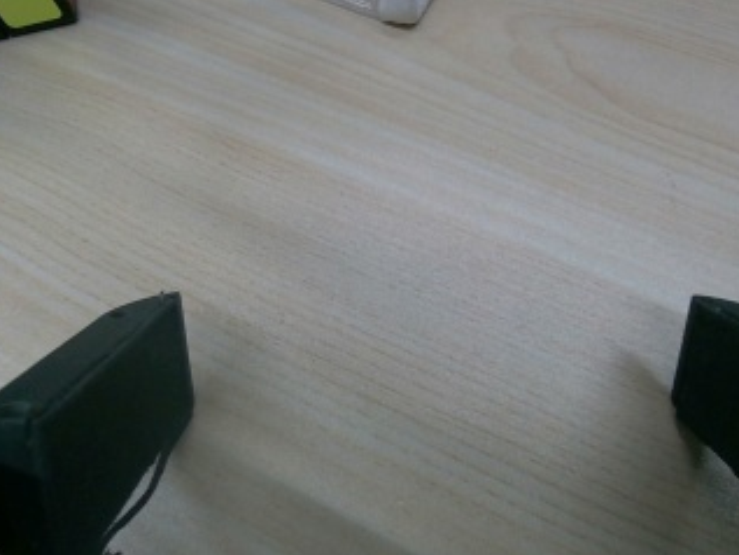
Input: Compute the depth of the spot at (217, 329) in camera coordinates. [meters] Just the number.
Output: 0.105
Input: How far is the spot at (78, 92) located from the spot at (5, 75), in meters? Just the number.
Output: 0.022
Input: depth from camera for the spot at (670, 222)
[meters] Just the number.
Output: 0.112
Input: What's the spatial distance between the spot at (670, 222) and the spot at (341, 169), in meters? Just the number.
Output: 0.077
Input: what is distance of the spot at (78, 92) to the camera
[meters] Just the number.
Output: 0.135
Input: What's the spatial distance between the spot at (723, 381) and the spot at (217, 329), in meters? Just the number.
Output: 0.090
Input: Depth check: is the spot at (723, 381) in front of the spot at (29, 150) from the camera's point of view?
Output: yes
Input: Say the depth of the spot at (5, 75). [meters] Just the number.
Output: 0.138
